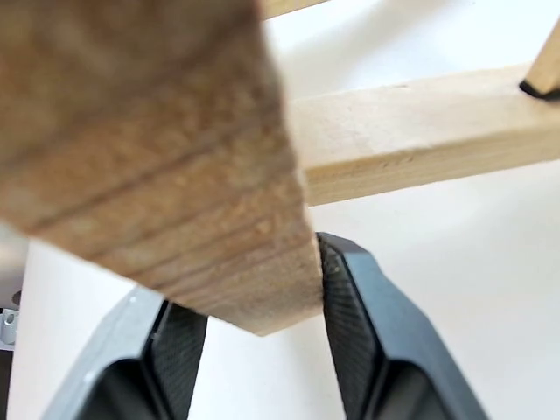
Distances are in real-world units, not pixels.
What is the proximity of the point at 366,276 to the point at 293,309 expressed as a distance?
0.100 feet

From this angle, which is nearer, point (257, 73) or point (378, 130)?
point (257, 73)

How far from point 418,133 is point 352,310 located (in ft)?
0.189

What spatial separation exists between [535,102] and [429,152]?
4.3 cm

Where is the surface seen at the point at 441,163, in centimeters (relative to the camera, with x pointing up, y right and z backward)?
(2.0, 5.3, -8.5)

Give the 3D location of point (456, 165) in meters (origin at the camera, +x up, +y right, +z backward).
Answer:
(0.019, 0.059, -0.087)

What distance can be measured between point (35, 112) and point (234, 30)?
0.022 m

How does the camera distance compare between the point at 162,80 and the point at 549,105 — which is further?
the point at 549,105

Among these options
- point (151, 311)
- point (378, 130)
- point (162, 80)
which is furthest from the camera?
point (378, 130)

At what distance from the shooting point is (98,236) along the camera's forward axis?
0.042 m

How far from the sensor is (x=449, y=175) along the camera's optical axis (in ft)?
0.297

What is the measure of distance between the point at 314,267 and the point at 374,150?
0.039m

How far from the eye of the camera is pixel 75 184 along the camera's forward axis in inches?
1.36

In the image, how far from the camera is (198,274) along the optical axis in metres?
0.057

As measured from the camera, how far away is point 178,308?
64mm

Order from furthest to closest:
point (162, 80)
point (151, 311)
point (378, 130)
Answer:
1. point (378, 130)
2. point (151, 311)
3. point (162, 80)

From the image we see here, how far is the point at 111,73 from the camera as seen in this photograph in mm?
27

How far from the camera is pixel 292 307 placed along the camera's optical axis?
0.085 meters

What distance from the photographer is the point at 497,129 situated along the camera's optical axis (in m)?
0.081

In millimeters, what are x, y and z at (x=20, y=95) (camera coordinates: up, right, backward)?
(13, -26, -26)

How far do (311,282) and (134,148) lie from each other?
55 millimetres

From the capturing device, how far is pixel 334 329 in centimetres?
7.2

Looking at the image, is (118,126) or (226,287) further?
(226,287)
